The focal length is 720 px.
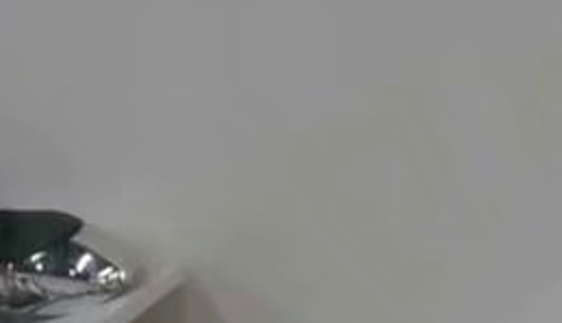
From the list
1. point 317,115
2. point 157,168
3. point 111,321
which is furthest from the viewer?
point 157,168

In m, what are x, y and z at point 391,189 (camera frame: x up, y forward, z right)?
(-0.028, 0.707, 0.112)

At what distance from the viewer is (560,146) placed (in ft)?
2.139

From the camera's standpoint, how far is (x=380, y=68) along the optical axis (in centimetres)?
69.4

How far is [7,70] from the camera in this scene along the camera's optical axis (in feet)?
2.667

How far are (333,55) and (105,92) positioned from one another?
244 mm

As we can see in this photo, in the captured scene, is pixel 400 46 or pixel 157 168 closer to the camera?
pixel 400 46

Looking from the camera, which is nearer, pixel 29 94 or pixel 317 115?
pixel 317 115

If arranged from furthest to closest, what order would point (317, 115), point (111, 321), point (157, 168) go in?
point (157, 168), point (317, 115), point (111, 321)

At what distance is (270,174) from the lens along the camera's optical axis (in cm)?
74.2

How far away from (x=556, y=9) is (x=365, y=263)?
0.309 metres

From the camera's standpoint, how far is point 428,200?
27.43 inches

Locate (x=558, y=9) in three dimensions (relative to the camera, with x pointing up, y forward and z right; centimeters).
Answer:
(14.1, 63.7, 25.6)

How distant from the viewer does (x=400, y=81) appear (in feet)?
2.264

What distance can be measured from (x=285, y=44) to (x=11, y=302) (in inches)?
14.64

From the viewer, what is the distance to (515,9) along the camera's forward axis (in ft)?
2.128

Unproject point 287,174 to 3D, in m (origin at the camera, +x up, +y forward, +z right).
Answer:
(-0.014, 0.736, 0.009)

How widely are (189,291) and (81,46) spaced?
27.7 cm

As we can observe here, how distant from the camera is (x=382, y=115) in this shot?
70.0cm

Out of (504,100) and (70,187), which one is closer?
(504,100)

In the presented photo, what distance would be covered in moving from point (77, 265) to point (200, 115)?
0.191 meters

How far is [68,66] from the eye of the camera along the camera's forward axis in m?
0.791

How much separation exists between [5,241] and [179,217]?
0.165m
